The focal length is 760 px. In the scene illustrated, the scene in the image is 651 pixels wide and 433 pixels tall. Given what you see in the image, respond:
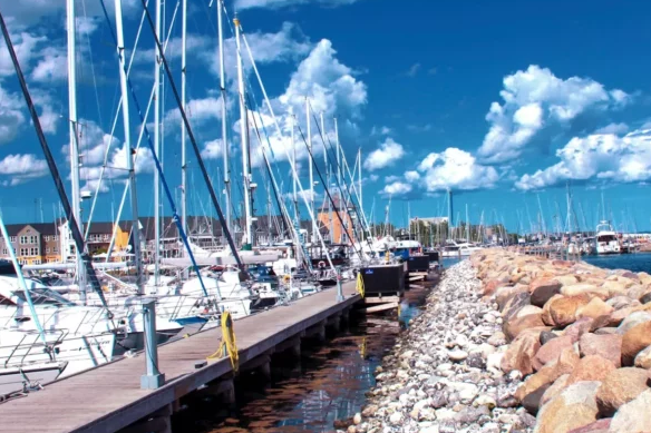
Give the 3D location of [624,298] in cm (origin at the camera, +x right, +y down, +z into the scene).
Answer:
(646, 178, 1594)

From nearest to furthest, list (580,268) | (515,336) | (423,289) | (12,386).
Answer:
(12,386) < (515,336) < (580,268) < (423,289)

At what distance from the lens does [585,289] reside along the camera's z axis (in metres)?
17.8

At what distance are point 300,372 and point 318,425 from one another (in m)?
6.46

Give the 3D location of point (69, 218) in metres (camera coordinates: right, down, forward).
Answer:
(-5.86, 0.06, 18.15)

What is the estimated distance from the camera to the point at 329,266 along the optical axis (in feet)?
143

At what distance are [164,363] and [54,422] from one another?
4.64m

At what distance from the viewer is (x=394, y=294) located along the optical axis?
36262 millimetres

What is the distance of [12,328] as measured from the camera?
15.8 meters

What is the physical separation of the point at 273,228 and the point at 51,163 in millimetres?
39172

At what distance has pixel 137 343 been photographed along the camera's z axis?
17.9 meters

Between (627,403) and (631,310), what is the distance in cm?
679

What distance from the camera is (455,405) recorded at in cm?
1152

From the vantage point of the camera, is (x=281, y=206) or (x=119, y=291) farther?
(x=281, y=206)

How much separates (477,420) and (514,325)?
6.23 metres

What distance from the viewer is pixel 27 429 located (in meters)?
9.75

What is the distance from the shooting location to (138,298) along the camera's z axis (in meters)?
20.6

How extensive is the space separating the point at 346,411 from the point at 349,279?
2645 centimetres

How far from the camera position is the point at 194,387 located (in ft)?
43.8

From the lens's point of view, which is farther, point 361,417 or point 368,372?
point 368,372

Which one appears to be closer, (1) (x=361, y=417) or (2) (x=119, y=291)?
(1) (x=361, y=417)

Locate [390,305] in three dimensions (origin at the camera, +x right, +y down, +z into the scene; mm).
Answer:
(3047, 4158, 35304)

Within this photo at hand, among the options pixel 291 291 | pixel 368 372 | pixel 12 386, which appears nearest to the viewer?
pixel 12 386
